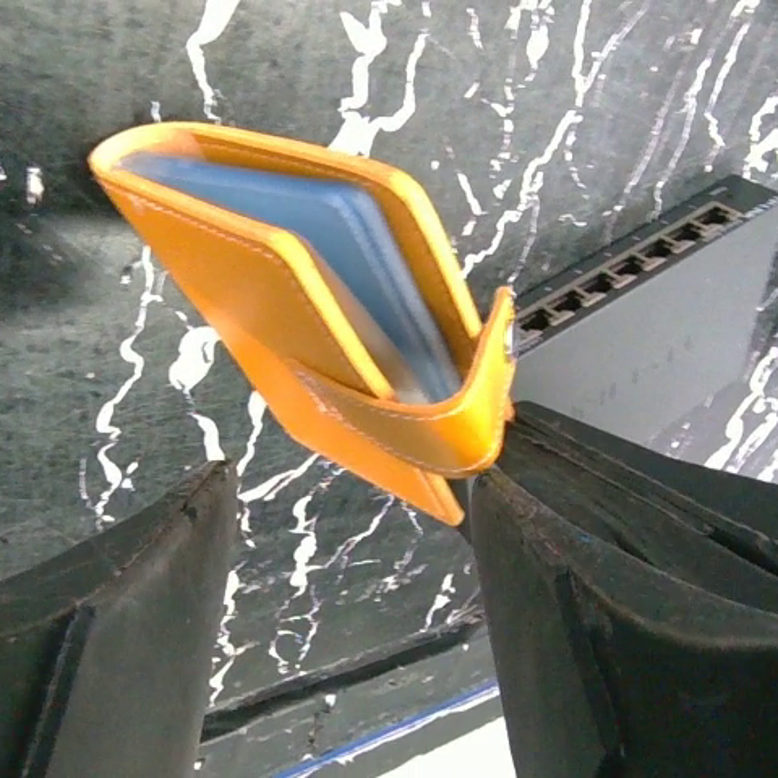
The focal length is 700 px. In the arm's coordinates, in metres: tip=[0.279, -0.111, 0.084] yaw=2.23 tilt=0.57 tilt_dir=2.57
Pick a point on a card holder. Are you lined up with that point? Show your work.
Card holder: at (243, 266)
Spot straight below the gripper: (293, 407)
Error right in the image ≈ -0.012 m
Error up in the image ≈ 0.047 m
Image right, in the arm's axes = (cos(yaw), sin(yaw)) = (cos(2.23), sin(2.23)) = (-0.612, 0.790)
Image up, in the arm's axes = (-sin(yaw), cos(yaw)) = (-0.790, -0.612)
Move = error right · image right + error up · image up = -0.012 · (-0.612, 0.790) + 0.047 · (-0.790, -0.612) = (-0.030, -0.038) m
New position = tip + move = (0.279, -0.111) + (-0.030, -0.038) = (0.249, -0.149) m
Distance to move = √((-0.030)² + (-0.038)²) = 0.048 m
Lined up (within 0.02 m)? 0.048 ≥ 0.02, so no
